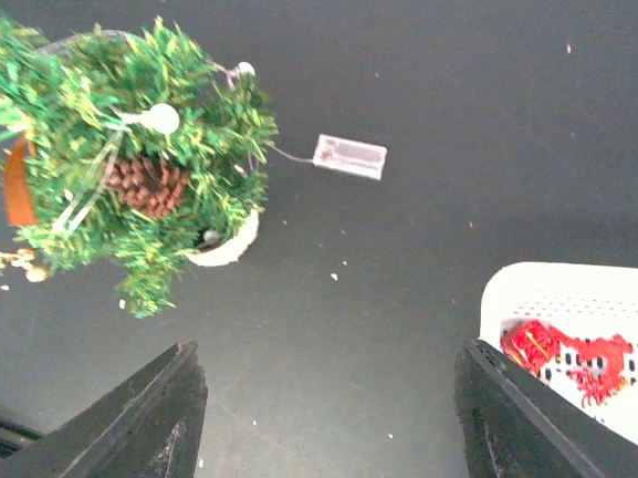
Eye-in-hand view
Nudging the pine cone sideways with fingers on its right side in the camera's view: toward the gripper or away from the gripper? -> away from the gripper
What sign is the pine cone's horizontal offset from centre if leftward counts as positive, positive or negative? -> positive
